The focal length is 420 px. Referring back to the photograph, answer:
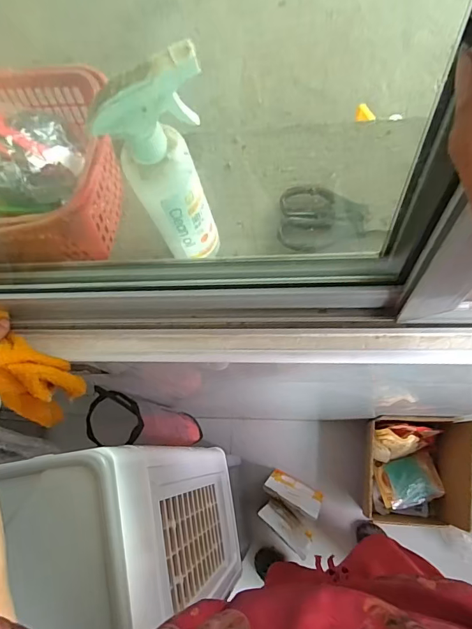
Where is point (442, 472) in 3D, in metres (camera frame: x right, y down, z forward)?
(0.620, 0.480, 1.147)

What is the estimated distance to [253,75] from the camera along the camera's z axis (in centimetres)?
205.9

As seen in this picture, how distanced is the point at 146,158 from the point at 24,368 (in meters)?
0.260

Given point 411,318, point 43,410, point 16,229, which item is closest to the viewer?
point 411,318

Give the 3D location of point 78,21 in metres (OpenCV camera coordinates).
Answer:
(-0.705, -1.260, 2.307)

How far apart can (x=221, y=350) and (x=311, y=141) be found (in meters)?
0.285

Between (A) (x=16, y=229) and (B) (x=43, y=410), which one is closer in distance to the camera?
(A) (x=16, y=229)

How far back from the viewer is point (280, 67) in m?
2.028

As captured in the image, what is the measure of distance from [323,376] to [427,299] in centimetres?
100.8

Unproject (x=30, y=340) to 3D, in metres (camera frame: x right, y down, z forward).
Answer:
(-0.242, 0.040, 0.511)

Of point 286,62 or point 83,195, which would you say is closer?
point 83,195

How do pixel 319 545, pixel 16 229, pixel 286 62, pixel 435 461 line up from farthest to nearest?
pixel 286 62 → pixel 435 461 → pixel 319 545 → pixel 16 229

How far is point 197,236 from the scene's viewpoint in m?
0.479

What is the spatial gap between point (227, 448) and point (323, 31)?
173.6 centimetres

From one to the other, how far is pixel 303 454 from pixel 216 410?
1.109 ft

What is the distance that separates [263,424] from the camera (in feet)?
4.559

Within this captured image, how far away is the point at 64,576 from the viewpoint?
0.407m

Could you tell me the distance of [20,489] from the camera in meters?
0.453

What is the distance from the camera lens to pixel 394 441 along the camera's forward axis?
1142 millimetres

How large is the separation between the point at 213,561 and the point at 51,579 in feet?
1.311

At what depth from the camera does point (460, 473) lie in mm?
1031

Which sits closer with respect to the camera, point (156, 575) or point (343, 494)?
point (156, 575)

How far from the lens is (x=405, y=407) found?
1.149 m
